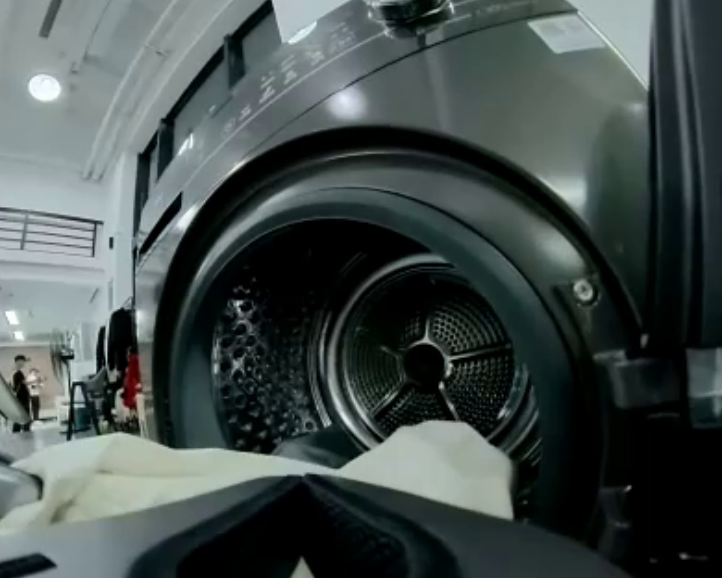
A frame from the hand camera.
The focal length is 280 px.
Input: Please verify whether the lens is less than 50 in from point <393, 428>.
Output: Yes
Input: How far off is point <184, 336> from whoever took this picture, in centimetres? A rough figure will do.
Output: The distance between the lens and point <184, 336> is 29 cm.
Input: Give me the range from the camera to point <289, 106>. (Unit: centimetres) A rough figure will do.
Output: In camera coordinates, point <289, 106> has a depth of 21 cm.
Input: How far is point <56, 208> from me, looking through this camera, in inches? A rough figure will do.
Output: The estimated depth of point <56, 208> from the camera is 118 in.
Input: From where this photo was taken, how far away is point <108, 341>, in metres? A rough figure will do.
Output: The estimated depth of point <108, 341> from the camera is 2.18 m.
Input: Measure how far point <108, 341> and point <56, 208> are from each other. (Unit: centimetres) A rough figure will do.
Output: Point <108, 341> and point <56, 208> are 324 cm apart.
